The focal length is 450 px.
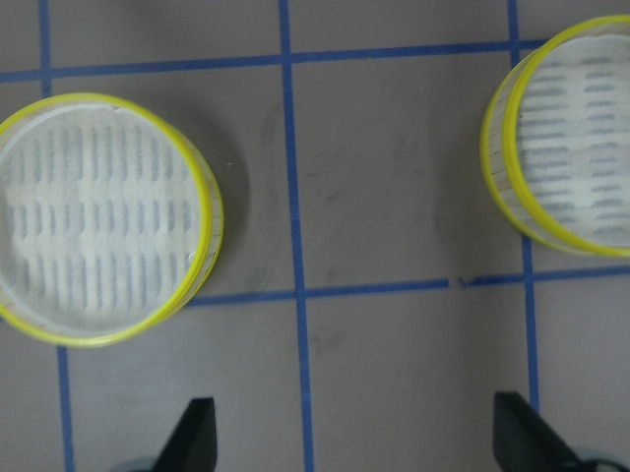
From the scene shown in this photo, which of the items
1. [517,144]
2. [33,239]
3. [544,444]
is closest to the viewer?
[544,444]

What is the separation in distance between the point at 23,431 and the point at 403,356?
1.288 ft

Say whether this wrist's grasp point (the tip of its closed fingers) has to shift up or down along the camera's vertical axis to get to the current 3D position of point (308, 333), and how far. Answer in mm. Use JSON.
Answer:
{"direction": "down", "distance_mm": 43}

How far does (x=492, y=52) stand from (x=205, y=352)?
16.72 inches

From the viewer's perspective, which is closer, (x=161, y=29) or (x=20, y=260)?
(x=20, y=260)

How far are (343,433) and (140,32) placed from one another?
0.45m

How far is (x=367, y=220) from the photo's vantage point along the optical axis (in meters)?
0.46

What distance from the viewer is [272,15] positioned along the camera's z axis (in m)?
0.46

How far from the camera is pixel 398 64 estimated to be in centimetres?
46.2

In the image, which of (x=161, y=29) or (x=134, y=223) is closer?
(x=134, y=223)

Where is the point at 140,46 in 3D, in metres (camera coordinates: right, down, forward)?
(-0.180, -0.185, 0.451)

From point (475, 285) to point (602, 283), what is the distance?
135 mm

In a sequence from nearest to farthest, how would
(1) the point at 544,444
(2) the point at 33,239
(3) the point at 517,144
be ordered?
(1) the point at 544,444, (2) the point at 33,239, (3) the point at 517,144

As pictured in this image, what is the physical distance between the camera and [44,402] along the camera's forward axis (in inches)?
17.95

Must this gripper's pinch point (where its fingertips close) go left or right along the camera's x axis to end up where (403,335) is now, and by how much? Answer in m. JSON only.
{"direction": "right", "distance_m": 0.073}

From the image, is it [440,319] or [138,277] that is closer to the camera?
[138,277]

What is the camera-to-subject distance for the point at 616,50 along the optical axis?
445 millimetres

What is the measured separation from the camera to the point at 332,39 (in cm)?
45.8

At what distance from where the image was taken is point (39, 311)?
41.1cm

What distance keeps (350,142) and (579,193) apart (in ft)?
0.76

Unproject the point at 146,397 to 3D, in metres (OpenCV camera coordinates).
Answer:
(-0.177, 0.167, 0.459)

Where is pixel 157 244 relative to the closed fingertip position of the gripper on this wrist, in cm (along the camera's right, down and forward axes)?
(-16.2, -5.0, 26.2)

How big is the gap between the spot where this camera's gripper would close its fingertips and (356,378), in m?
0.32

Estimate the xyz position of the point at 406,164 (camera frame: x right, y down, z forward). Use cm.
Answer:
(8.7, -7.0, 46.5)

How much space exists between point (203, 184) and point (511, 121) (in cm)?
28.1

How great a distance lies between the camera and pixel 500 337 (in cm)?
47.1

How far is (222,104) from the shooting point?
45.6 cm
